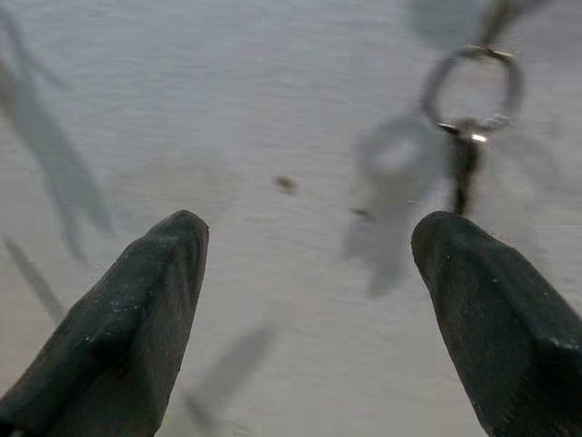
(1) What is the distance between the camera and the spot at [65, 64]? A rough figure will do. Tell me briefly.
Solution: The depth is 162 millimeters.
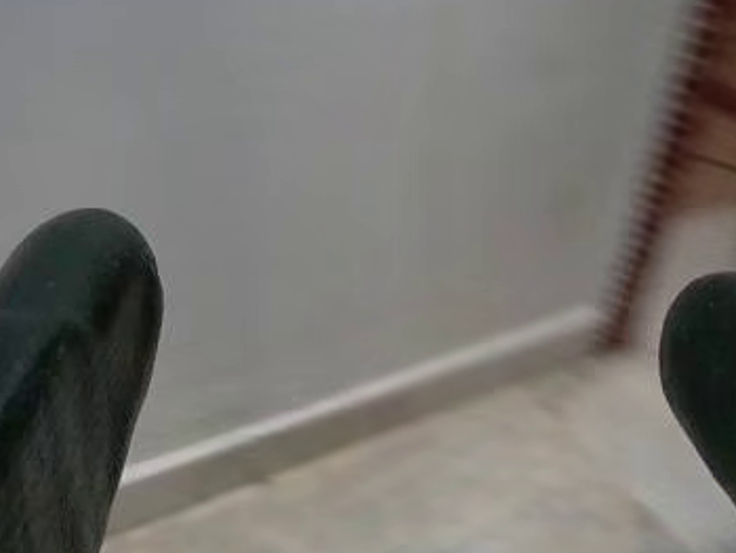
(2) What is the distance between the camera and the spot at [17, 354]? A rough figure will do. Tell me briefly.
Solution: The depth is 69 millimeters.
